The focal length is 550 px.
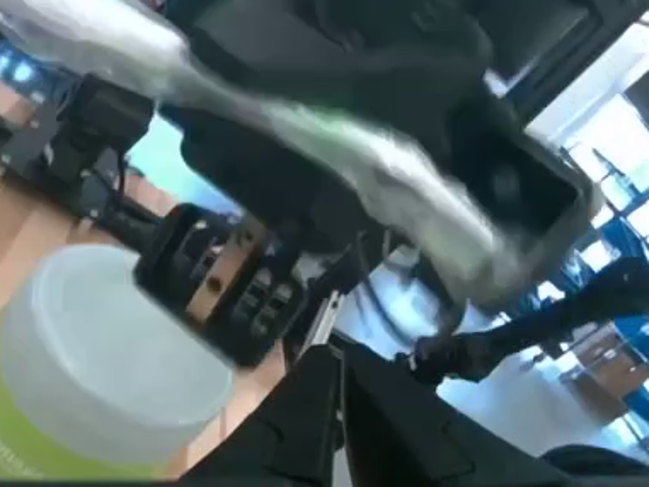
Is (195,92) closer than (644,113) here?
Yes

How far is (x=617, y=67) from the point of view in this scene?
176.71 inches

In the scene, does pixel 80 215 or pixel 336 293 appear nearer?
pixel 80 215

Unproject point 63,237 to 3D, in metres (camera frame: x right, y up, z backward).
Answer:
(-0.287, 0.007, -0.589)

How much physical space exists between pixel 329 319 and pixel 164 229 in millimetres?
550

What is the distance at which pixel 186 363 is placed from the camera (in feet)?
0.827

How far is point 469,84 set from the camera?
15.2cm

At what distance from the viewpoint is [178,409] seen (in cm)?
22.7

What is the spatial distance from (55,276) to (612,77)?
5078 millimetres

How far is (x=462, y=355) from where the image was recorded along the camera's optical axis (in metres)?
0.820

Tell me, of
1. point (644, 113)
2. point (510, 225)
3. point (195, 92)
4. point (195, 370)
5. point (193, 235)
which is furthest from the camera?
point (644, 113)

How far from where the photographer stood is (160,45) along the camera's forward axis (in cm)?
9.3

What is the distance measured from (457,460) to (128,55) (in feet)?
0.258

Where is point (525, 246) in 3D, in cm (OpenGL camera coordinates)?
(6.0, -0.1, -16.8)

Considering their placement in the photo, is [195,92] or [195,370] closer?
[195,92]

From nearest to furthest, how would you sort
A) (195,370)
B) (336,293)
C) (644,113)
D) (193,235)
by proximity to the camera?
(193,235), (195,370), (336,293), (644,113)

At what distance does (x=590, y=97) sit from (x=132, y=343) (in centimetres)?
501.1

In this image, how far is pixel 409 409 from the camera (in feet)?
0.248

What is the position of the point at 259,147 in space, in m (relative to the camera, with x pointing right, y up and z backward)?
(-0.018, 0.027, -0.155)

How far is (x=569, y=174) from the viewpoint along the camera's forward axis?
0.169 m

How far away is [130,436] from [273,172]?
5.08 inches

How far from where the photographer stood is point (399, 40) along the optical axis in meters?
0.141

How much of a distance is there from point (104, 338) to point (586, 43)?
1.957ft
